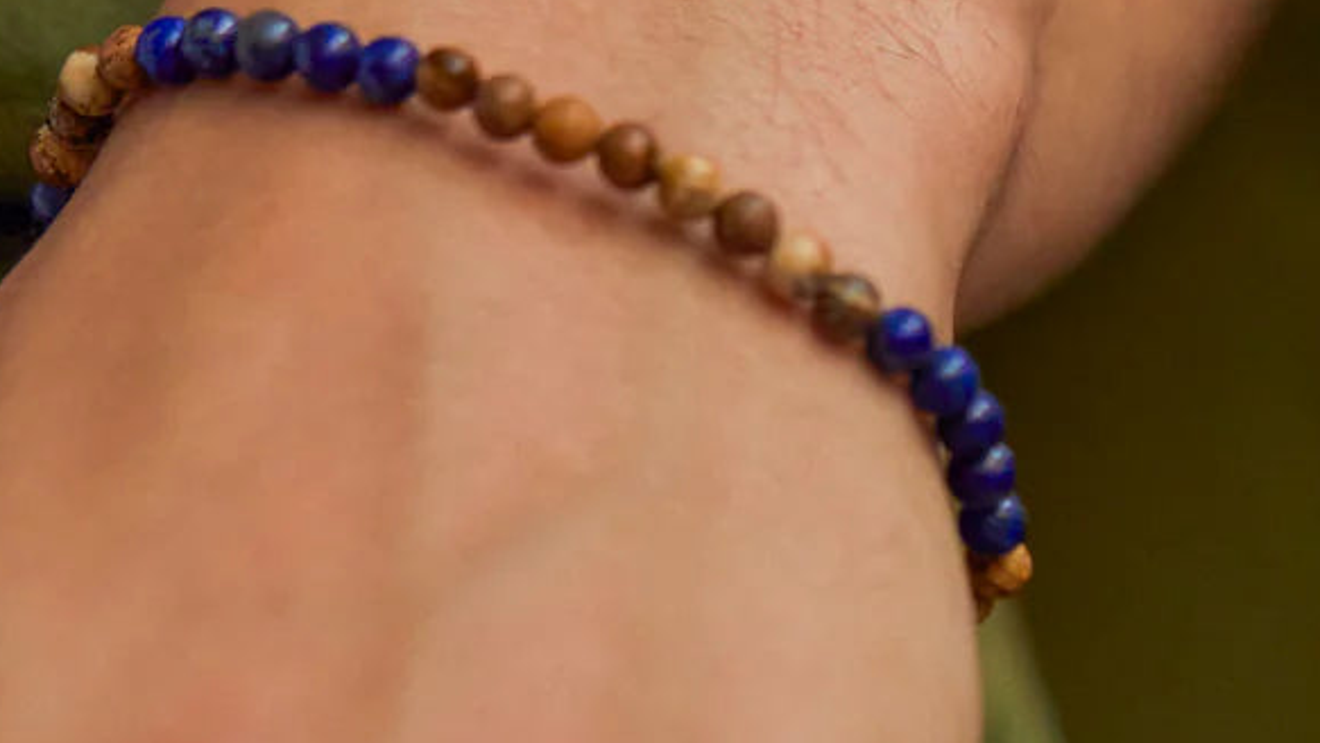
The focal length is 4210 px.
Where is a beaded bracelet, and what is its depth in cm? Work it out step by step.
Position in the image: (567, 146)
Opposite edges: (130, 23), (1004, 415)
Apparent span = √((1004 − 130)² + (415 − 23)²) = 958 px
Physical span ≈ 6.6 cm
Distance = focal length × physical span / apparent span = 4210 × 6.6 / 958 = 29.0 cm
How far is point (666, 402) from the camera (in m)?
0.28
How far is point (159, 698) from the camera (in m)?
0.26
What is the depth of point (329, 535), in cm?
26.4
